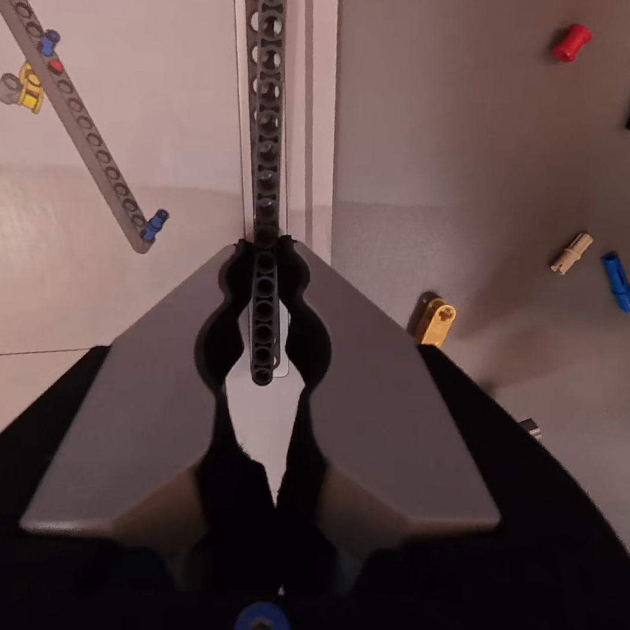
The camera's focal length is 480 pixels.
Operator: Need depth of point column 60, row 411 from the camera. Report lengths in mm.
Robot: 77 mm
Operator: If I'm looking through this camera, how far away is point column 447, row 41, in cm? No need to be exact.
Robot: 14 cm
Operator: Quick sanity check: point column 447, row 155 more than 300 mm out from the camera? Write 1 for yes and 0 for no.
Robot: 0
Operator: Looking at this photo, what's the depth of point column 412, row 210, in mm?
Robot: 162 mm
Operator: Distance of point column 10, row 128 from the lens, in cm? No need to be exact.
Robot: 13 cm
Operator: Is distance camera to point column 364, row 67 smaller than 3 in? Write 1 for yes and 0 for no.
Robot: 0
